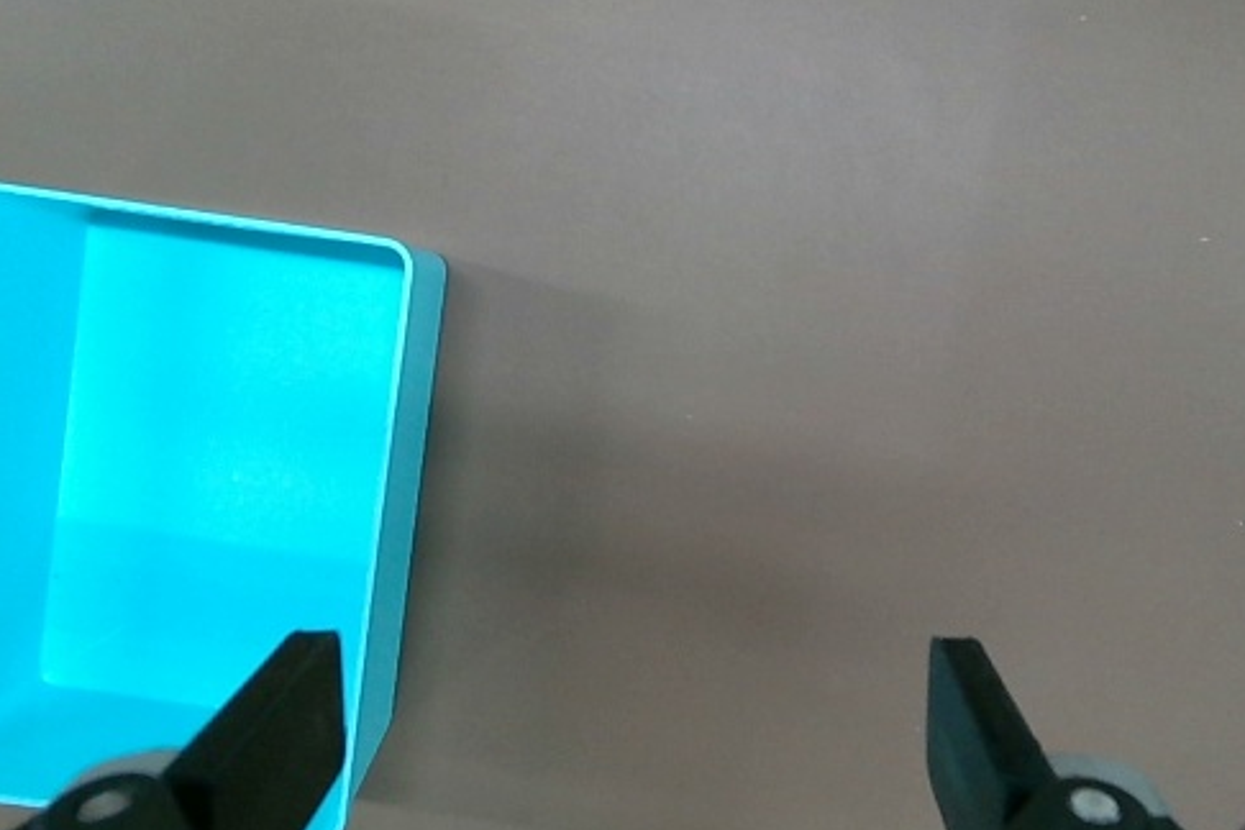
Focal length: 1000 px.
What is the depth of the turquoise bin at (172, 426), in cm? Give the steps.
Physical size ~ 32.2 cm
Edge pixels: (131, 755), (198, 213)
Size in the image = sqrt((198 - 131)**2 + (755 - 213)**2) = 546 px
Depth = focal length * physical size / size in the image = 1000 * 32.2 / 546 = 59.0 cm
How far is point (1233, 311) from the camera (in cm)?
60.6
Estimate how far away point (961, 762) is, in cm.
12.9
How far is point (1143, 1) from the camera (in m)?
0.598
